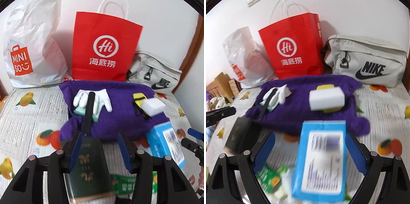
<question>How far into the scene is the blue box at pixel 167,145, counting from the camera?</question>
<answer>About 7.5in.</answer>
<question>Find the distance between the dark green booklet at pixel 89,169 and the camera.</question>
<answer>About 5.1in.</answer>
<question>I want to know how far the white Miniso bag at pixel 30,46 is from the purple cloth at pixel 117,113.</question>
<answer>About 12.9in.</answer>
<question>Judge whether the white sponge block at pixel 153,107 lies more than 4.9in away from the camera.</question>
<answer>Yep.</answer>
<question>distance from camera to the purple cloth at pixel 117,113?</question>
<answer>About 11.8in.</answer>
<question>need distance the grey Nike pouch at pixel 154,73 to the yellow pouch at pixel 139,97</question>
<answer>About 6.3in.</answer>
<question>Depth reading at the grey Nike pouch at pixel 154,73?</question>
<answer>About 14.9in.</answer>
